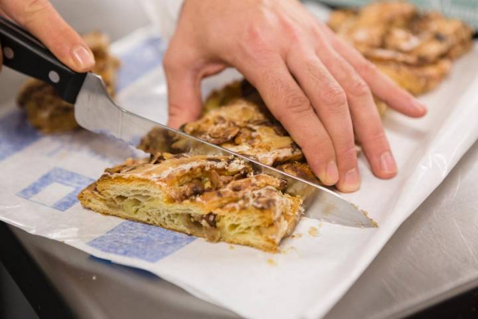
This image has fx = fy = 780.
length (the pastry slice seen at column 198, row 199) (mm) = 115
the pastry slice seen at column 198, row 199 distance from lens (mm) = 401
